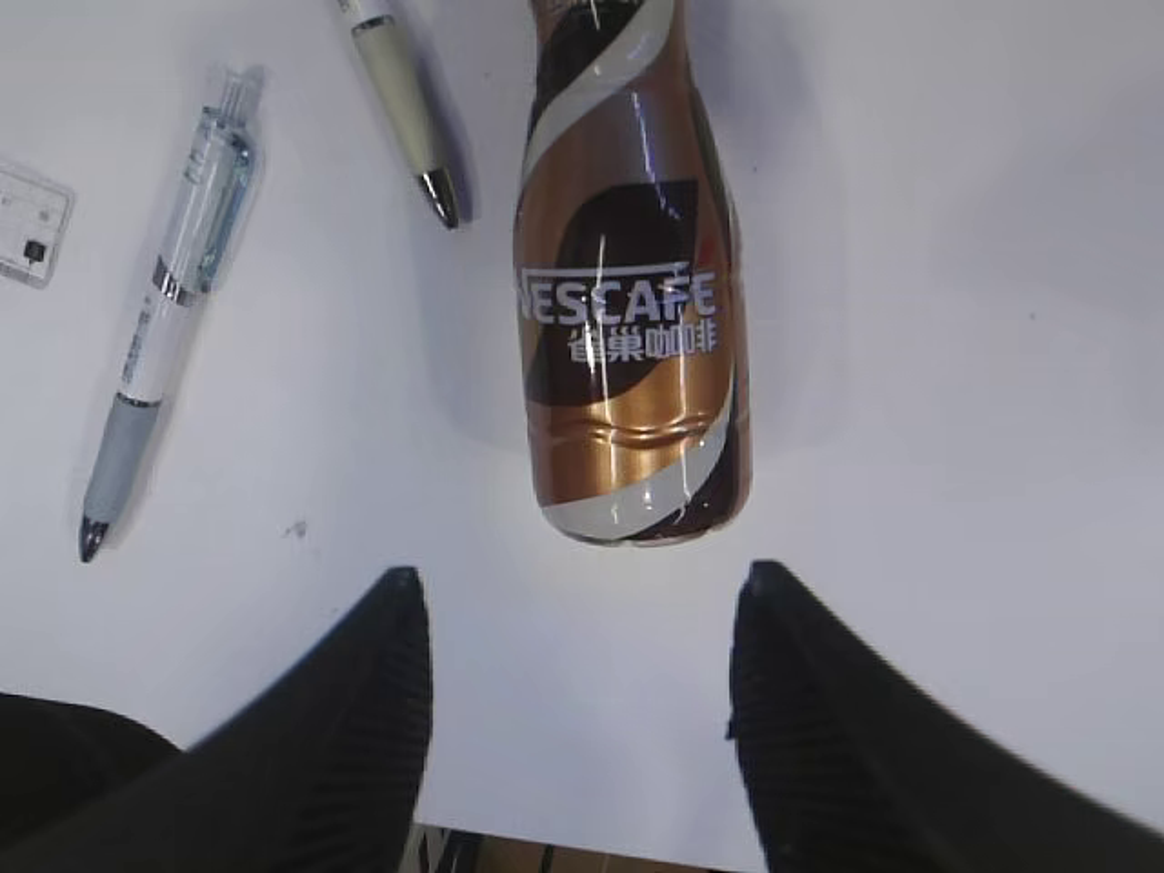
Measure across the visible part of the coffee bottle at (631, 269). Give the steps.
Physical size ≈ 5.3 cm
Edges: (516, 278), (737, 261)
Apparent size = √((737 - 516)² + (278 - 261)²) = 222 px
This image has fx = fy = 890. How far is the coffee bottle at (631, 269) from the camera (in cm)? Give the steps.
Depth = focal length · physical size / apparent size = 890 · 5.3 / 222 = 21.2 cm
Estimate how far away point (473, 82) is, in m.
0.243
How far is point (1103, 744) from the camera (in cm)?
29.1
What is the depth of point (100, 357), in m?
0.262
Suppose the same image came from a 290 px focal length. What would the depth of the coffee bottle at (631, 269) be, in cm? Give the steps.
Depth = focal length · physical size / apparent size = 290 · 5.3 / 222 = 6.9 cm
